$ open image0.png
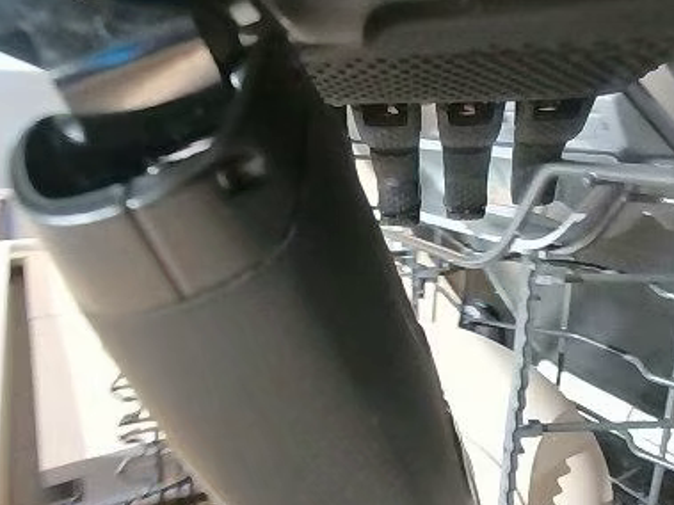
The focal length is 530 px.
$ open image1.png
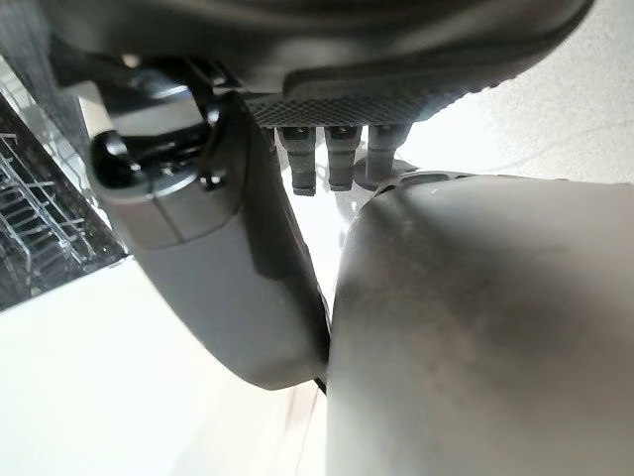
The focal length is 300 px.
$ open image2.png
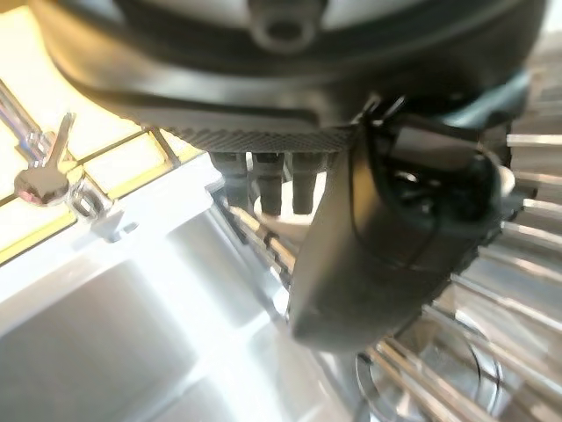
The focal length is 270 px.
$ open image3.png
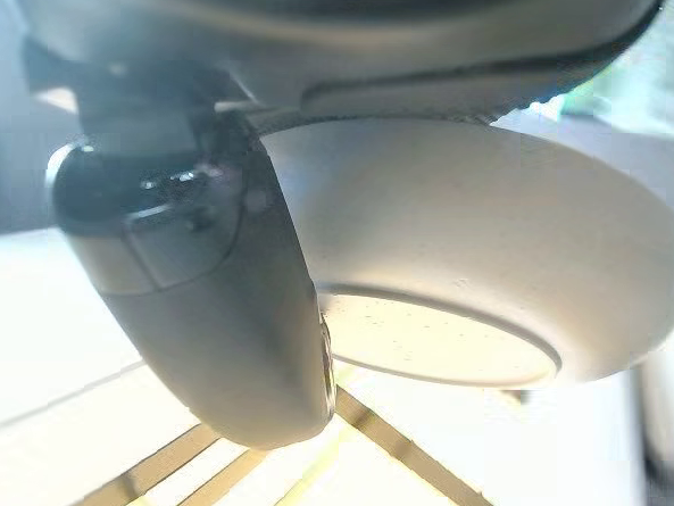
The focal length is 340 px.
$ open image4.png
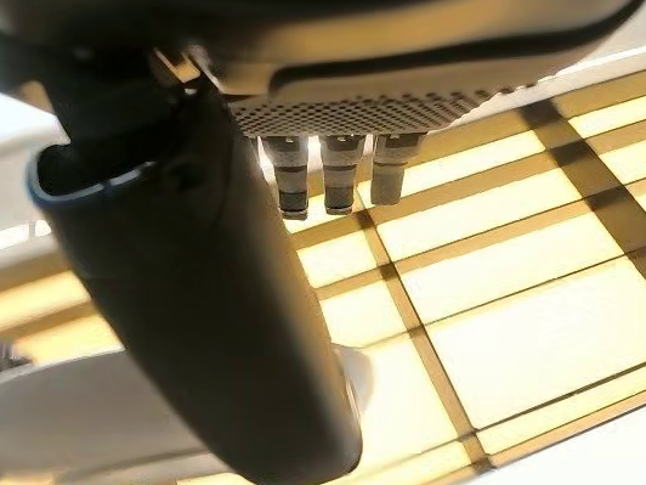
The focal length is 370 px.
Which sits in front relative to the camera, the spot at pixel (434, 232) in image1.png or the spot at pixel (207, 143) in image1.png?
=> the spot at pixel (207, 143) in image1.png
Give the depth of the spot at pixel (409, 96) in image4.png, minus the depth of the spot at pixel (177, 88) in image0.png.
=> 24mm
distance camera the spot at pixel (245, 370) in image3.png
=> about 78mm
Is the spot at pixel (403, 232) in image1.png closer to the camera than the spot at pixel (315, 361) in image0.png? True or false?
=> false
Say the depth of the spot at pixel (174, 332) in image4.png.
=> about 71mm
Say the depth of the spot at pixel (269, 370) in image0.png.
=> about 66mm
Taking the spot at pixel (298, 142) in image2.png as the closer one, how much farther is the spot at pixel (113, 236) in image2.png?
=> about 245mm
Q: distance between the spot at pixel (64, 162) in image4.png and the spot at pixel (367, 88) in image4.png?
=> about 57mm
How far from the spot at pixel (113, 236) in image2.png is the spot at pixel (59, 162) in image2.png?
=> about 95mm
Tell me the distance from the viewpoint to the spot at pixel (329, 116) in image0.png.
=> about 69mm
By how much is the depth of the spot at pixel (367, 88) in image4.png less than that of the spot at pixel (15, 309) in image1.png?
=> 286mm
